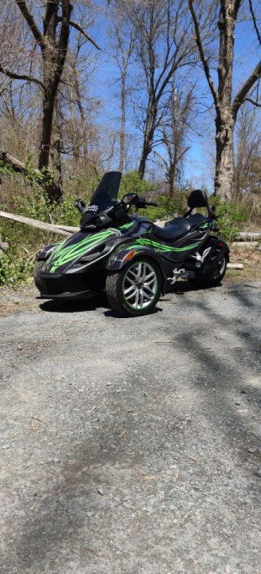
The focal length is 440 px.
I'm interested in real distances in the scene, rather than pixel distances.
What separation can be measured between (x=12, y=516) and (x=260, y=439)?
1305 mm

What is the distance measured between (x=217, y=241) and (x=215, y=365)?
11.5ft

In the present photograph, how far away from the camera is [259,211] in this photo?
17375 millimetres

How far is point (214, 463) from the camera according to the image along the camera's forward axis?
212 cm

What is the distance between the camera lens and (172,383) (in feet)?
10.0

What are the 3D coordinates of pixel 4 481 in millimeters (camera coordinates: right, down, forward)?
(-581, 895, 2006)

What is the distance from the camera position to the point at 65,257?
16.1ft

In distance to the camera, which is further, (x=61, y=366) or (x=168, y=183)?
(x=168, y=183)

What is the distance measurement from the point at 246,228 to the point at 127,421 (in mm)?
13579

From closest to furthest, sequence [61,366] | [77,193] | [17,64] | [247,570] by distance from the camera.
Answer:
[247,570], [61,366], [17,64], [77,193]

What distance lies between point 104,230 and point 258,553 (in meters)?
4.01

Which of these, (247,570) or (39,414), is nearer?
(247,570)

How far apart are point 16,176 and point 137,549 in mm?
10526

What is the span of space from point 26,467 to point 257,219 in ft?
56.8

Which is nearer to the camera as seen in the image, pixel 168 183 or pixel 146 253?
pixel 146 253

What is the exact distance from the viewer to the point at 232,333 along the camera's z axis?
168 inches

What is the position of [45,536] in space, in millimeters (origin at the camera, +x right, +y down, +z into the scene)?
(-327, 967, 1684)

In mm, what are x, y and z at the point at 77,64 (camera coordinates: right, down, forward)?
(-1363, -5772, 11273)

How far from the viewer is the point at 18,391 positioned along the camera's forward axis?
2.92 m

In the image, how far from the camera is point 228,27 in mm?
12664

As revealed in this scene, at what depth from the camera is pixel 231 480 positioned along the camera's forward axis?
201 cm

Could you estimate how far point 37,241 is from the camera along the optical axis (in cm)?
824

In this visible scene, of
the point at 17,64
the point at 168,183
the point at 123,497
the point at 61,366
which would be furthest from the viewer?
the point at 168,183
